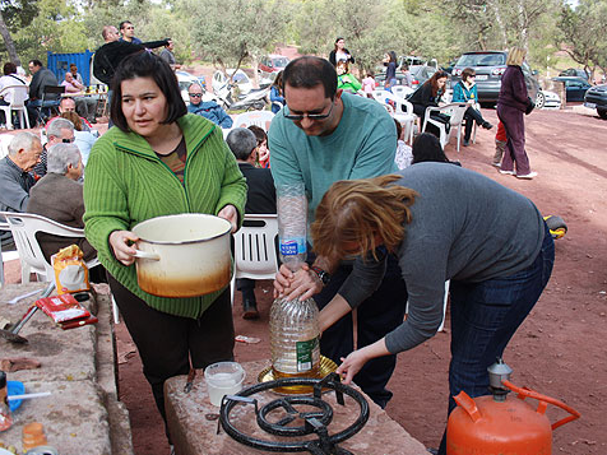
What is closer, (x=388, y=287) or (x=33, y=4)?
(x=388, y=287)

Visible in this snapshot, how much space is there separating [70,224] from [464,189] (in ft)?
10.1

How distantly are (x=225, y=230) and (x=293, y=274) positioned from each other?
330 millimetres

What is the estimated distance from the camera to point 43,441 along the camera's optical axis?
1651 mm

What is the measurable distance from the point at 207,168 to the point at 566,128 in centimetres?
1421

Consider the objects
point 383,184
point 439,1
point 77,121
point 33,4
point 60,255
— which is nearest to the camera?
point 383,184

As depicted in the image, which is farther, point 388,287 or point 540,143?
point 540,143

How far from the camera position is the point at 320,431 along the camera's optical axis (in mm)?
1791

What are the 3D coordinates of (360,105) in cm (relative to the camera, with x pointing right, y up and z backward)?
(25, 54, -257)

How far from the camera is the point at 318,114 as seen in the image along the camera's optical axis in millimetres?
2350

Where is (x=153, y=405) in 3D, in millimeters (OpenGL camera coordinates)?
(-899, -1072, -3569)

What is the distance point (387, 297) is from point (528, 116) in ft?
49.3

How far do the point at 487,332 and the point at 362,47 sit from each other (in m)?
29.3

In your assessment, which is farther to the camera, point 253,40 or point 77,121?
point 253,40

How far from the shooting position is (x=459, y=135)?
37.7 feet

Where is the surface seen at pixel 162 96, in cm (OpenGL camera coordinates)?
(-54, 51, -226)

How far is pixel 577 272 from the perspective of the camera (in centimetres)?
602

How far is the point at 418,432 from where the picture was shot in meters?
3.27

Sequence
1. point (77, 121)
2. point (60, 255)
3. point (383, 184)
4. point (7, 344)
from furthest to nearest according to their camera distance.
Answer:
point (77, 121), point (60, 255), point (7, 344), point (383, 184)

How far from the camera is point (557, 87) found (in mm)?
23118

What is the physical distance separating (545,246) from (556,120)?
15174mm

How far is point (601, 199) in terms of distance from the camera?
28.6 feet

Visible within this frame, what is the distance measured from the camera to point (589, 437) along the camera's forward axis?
3.25 meters
